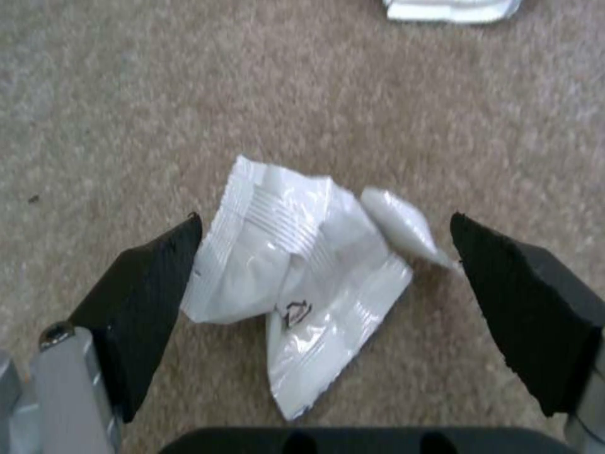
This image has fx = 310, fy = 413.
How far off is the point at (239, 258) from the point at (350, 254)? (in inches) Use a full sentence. The direct distance between the point at (350, 254) and the point at (239, 258) works out to 1.7in.
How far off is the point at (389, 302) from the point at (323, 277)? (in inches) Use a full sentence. The direct distance between the point at (323, 277) and the point at (389, 302) works out to 1.1in.
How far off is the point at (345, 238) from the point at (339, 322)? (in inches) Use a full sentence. The direct distance between the point at (339, 322) and the point at (345, 238) works out to 1.0in.
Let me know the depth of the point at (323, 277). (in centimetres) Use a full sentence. The depth of the point at (323, 277) is 11.7cm.
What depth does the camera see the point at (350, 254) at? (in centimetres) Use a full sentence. The distance from the camera to the point at (350, 254) is 12.1cm.
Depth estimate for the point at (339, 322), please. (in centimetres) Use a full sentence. The depth of the point at (339, 322) is 11.9cm.
